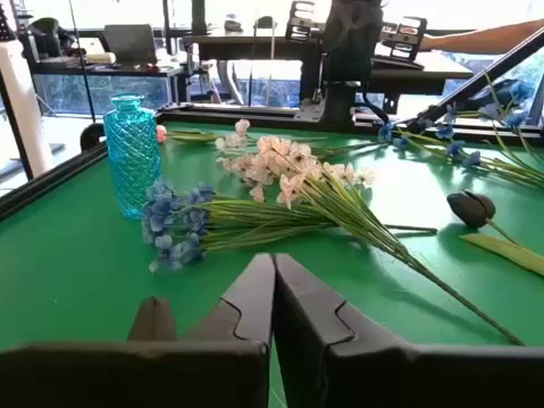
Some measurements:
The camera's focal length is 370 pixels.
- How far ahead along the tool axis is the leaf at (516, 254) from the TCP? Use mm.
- 213mm
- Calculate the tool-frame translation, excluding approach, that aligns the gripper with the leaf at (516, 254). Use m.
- right 0.252m and down 0.103m
